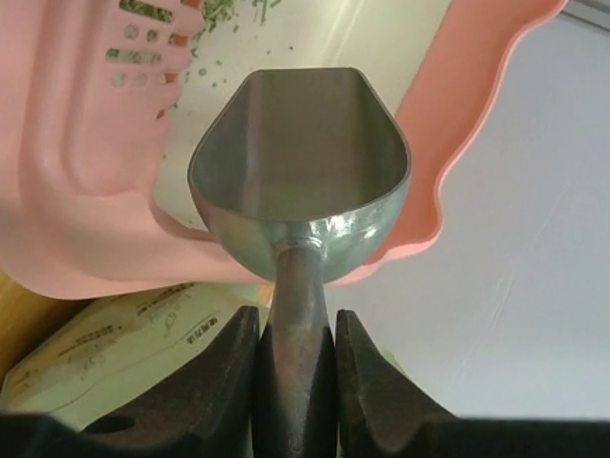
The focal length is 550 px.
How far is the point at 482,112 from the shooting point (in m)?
0.400

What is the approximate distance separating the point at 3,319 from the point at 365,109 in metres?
0.219

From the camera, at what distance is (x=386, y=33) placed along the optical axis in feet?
1.441

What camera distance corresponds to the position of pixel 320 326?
0.130 meters

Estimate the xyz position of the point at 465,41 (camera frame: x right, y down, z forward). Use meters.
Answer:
(0.120, -0.140, 0.411)

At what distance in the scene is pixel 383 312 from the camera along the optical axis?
0.664m

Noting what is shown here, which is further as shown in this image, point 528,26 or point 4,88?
point 528,26

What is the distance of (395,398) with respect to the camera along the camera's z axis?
84 mm

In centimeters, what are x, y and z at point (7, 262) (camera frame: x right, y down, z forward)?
(-8.1, 0.9, 15.1)

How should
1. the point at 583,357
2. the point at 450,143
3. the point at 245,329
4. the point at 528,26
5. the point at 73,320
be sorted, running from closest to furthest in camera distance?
the point at 245,329 → the point at 73,320 → the point at 528,26 → the point at 450,143 → the point at 583,357

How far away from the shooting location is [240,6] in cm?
32.8

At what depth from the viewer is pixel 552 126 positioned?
646 millimetres

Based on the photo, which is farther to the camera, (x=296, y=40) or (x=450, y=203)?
(x=450, y=203)

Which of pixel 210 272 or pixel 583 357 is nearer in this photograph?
pixel 210 272

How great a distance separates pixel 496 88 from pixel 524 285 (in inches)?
12.23

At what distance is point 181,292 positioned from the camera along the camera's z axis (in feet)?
0.977

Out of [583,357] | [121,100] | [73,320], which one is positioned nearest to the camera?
[121,100]

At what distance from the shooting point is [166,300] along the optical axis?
295mm

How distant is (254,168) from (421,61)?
29.0cm

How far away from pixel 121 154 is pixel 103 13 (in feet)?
0.132

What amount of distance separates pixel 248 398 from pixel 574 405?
623 mm

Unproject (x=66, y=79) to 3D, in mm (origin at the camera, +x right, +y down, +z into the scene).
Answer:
(-58, -36, 136)

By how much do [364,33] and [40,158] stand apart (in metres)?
0.352
